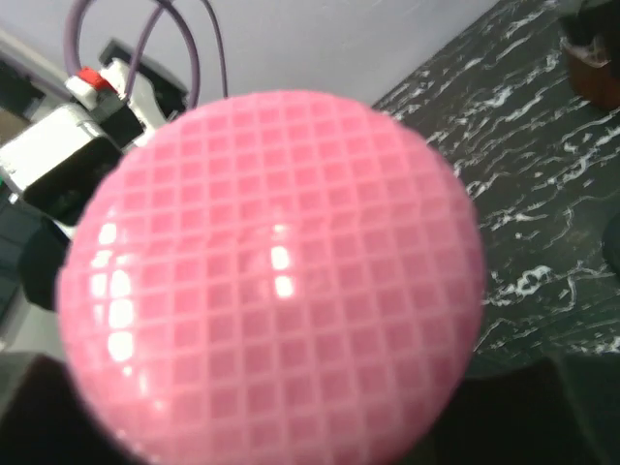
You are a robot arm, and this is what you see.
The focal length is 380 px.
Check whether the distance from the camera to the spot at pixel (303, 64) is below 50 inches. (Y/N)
Y
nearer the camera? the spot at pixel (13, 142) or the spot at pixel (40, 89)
spot at pixel (13, 142)
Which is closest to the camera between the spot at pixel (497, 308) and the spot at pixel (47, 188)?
spot at pixel (47, 188)
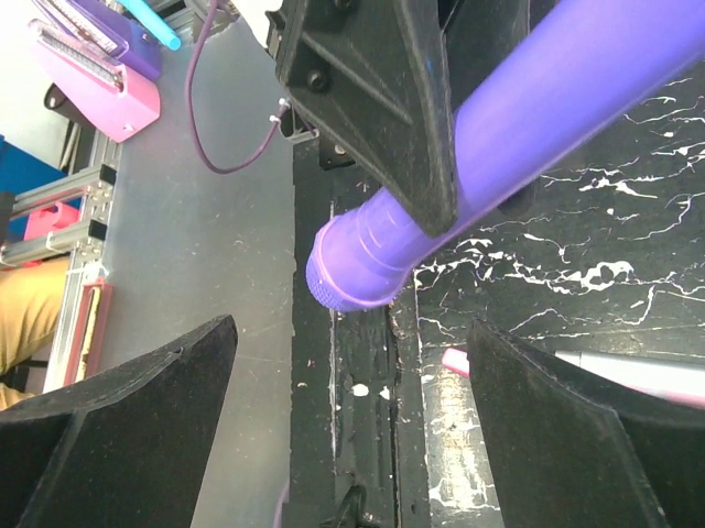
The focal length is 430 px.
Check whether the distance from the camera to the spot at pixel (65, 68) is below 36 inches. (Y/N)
Y
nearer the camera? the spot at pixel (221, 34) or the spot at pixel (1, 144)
spot at pixel (221, 34)
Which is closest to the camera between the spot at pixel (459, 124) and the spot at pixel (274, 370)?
spot at pixel (459, 124)
